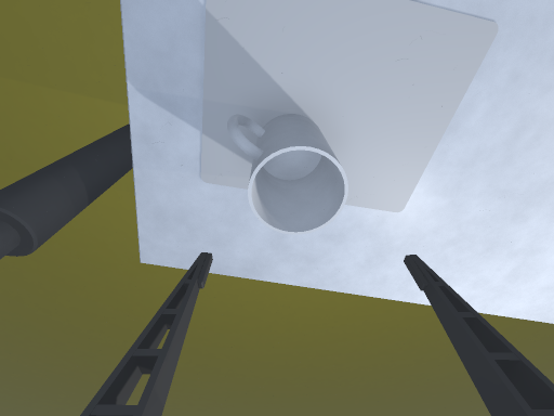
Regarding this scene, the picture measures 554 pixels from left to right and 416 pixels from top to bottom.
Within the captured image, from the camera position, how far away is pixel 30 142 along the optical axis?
3.868 ft

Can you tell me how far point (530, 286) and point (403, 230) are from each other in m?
0.291

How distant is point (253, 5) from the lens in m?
0.235

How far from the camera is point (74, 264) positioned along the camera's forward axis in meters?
1.591

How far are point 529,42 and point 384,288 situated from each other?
36.9cm

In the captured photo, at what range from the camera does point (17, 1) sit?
0.910 meters

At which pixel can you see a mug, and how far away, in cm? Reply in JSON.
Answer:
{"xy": [292, 176], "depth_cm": 32.2}

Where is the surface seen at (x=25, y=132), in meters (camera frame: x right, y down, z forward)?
(-1.148, -0.343, 1.155)

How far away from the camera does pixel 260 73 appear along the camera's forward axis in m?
0.264

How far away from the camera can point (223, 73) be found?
0.864ft

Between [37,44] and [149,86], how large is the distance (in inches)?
46.21

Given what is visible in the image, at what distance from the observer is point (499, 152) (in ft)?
1.036

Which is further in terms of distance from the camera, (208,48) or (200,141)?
(200,141)

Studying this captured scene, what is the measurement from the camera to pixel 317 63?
0.853ft

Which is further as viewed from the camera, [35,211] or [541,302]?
[541,302]

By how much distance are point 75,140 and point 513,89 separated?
1.509 metres

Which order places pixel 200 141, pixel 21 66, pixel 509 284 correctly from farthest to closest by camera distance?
pixel 21 66 → pixel 509 284 → pixel 200 141

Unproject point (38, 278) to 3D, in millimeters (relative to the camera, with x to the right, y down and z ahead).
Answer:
(-1558, 463, 1653)
